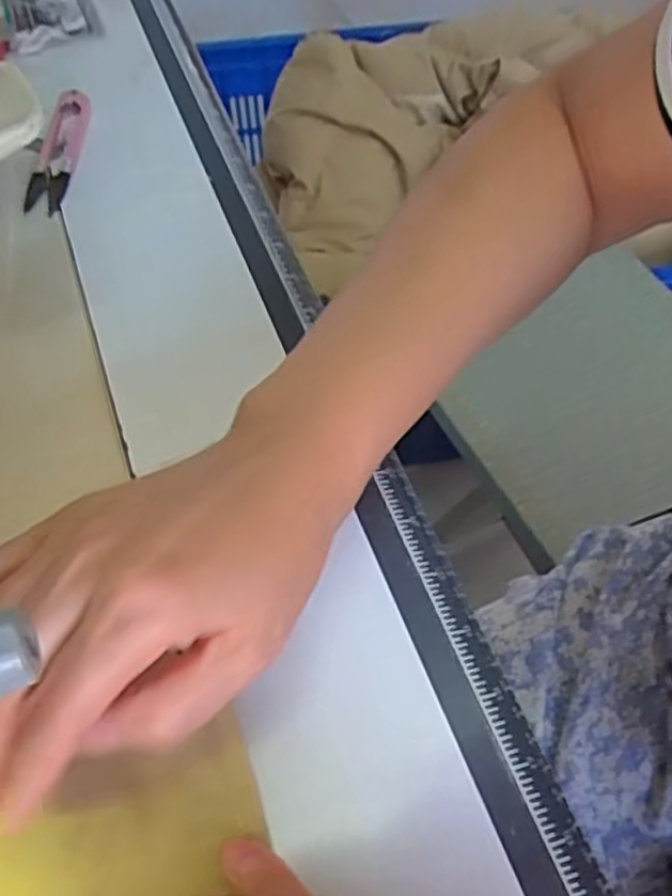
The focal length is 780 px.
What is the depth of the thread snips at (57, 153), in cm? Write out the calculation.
Edge pixels: (72, 90), (28, 213)
Real size ≈ 7.5 cm
Apparent size = √((72 − 28)² + (213 − 90)²) = 131 px
Distance from the camera = focal length × real size ÷ apparent size = 780 × 7.5 ÷ 131 = 44.7 cm
